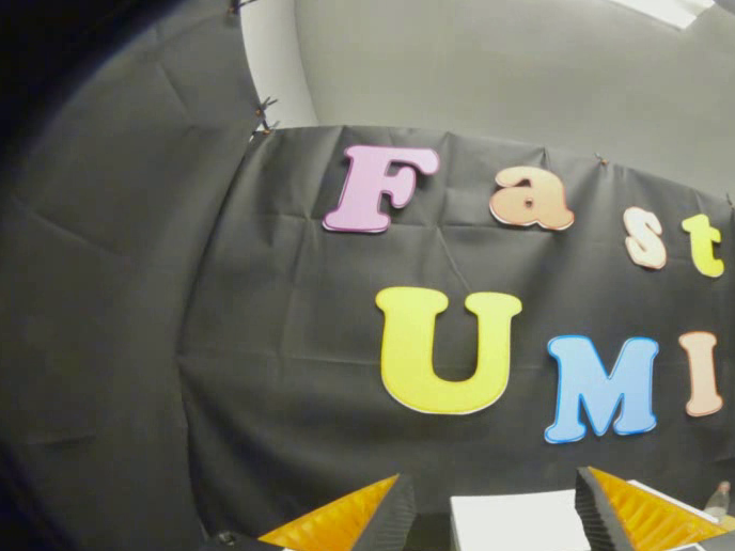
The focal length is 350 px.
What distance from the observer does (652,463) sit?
537 mm

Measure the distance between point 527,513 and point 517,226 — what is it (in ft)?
2.59

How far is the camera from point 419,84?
6.338 feet

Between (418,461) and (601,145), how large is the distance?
2508mm

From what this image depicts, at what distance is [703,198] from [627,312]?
0.77 metres

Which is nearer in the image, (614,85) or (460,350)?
(460,350)

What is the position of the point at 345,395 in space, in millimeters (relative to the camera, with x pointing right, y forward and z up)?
(-62, 720, -295)

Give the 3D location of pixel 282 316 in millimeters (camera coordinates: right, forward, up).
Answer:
(-210, 808, -103)

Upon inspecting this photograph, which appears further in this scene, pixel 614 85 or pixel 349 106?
pixel 349 106

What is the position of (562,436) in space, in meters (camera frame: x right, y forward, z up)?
(0.444, 0.630, -0.438)

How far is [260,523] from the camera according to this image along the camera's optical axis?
0.62m

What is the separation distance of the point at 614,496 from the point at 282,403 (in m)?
0.74

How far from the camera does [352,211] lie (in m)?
0.92

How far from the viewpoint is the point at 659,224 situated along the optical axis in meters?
0.81

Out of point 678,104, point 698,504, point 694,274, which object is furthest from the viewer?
point 678,104

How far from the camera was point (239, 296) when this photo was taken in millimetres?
833

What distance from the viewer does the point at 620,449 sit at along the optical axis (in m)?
0.58

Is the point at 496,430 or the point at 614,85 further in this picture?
the point at 614,85

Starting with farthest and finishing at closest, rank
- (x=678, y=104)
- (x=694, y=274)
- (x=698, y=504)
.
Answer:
1. (x=678, y=104)
2. (x=694, y=274)
3. (x=698, y=504)

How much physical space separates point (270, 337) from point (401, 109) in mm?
2042

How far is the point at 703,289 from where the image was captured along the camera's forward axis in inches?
27.77

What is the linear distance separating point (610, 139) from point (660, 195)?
138.6 centimetres

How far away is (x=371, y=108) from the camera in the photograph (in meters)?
2.18
